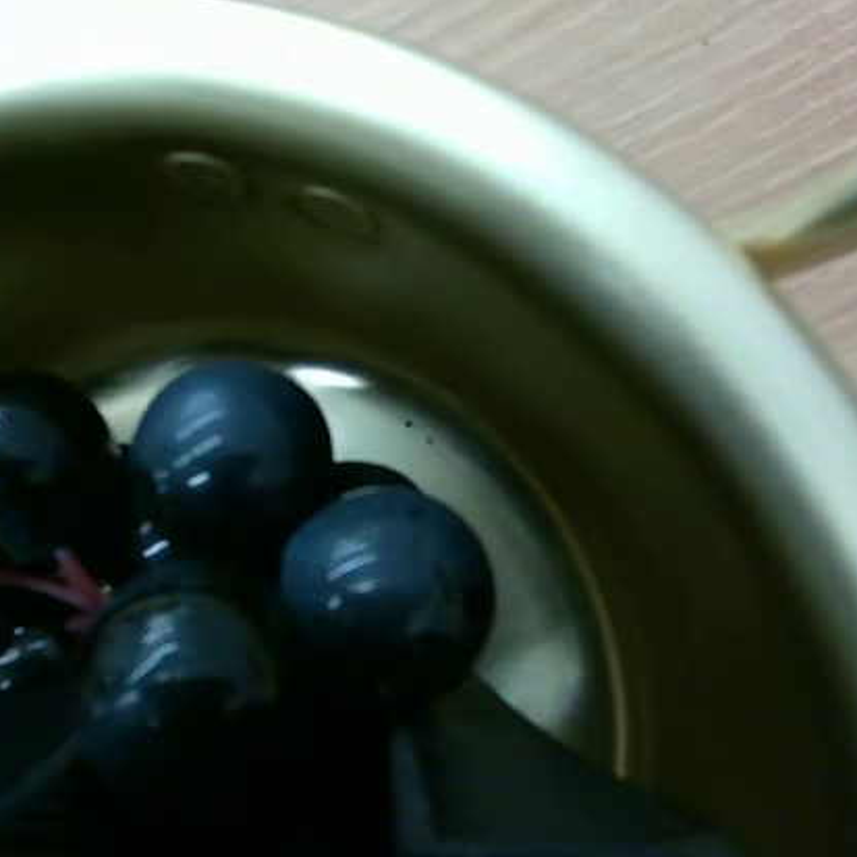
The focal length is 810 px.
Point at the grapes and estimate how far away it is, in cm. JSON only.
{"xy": [216, 459], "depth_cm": 8.6}
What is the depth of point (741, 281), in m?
0.063
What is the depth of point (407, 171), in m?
0.069
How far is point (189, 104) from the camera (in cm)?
7.2
